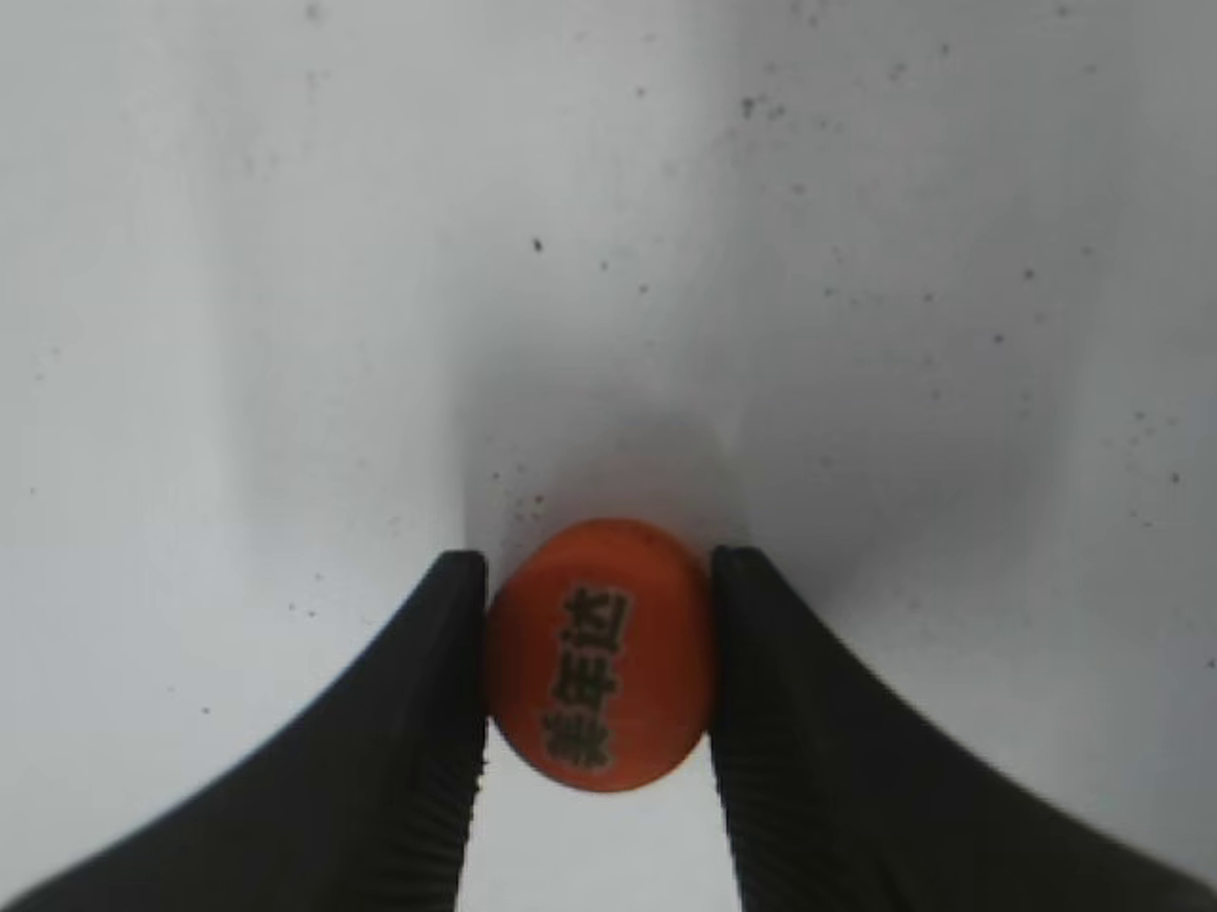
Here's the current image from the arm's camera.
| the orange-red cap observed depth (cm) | 10.6 |
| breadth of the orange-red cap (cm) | 2.6 |
